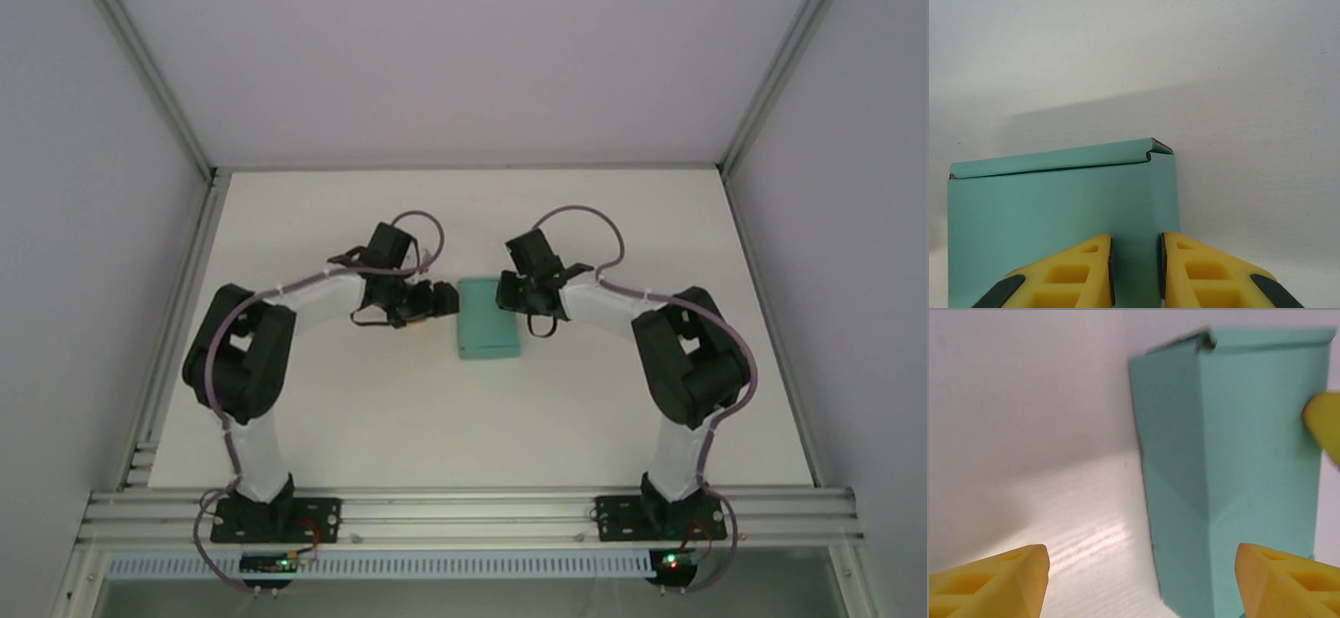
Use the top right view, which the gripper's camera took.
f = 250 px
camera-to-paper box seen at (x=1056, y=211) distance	0.10 m
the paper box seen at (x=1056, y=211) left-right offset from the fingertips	0.03 m to the left
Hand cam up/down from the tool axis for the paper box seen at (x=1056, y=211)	up
